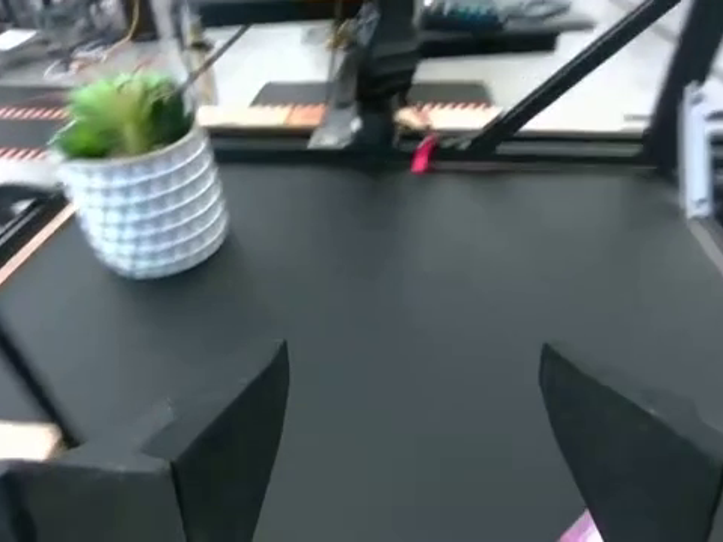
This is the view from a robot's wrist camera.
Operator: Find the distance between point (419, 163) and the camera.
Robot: about 61.0 centimetres
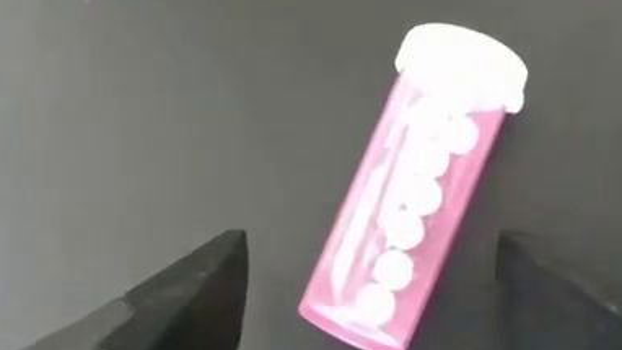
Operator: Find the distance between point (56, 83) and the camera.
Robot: about 15.2 centimetres
